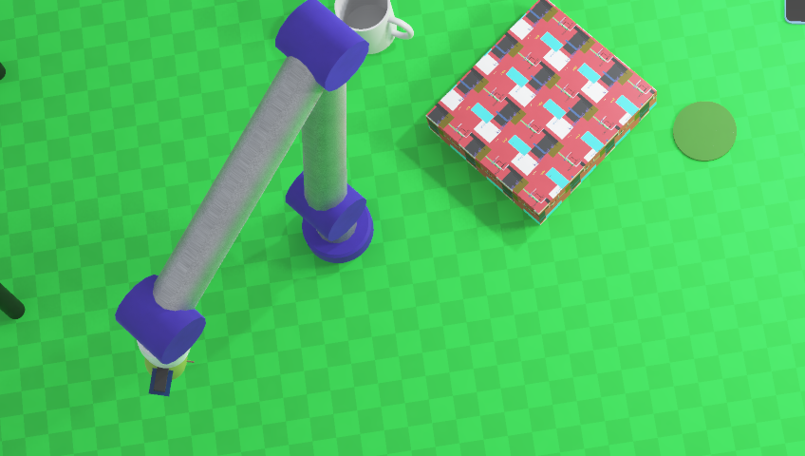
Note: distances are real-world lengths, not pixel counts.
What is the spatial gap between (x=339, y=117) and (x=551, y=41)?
517 mm

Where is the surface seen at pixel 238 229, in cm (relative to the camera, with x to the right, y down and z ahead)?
(-20.3, 0.2, 263.8)

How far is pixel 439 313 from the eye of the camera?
10.085 ft

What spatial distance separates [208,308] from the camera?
311.3 centimetres

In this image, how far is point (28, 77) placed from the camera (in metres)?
3.249

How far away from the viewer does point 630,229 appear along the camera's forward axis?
10.104 ft

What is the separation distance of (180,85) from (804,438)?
106.0 cm

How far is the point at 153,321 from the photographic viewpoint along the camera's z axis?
104.24 inches

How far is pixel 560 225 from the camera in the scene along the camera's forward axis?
309.2cm

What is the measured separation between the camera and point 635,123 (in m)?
3.115

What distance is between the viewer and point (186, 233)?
2643 millimetres

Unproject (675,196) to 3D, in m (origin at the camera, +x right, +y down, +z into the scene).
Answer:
(0.396, -0.046, 3.087)

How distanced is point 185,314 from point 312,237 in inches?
18.47

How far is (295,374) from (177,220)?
0.979 ft
